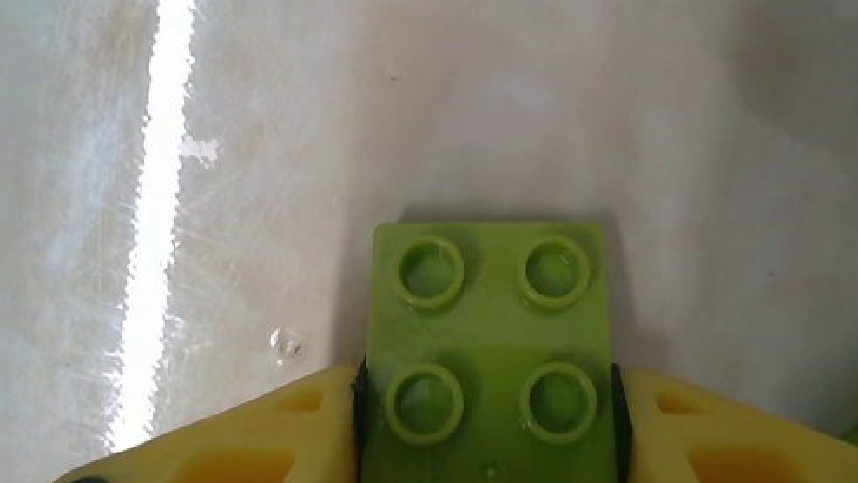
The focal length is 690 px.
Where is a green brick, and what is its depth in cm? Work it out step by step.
Location: (497, 304)
Opposite edges: (370, 390), (610, 390)
Size in pixels = 610 - 370 = 240 px
True size ≈ 3.0 cm
Depth = focal length * true size / size in pixels = 690 * 3.0 / 240 = 8.6 cm
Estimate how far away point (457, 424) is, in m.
0.082
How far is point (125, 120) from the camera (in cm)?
9.8
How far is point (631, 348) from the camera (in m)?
0.106
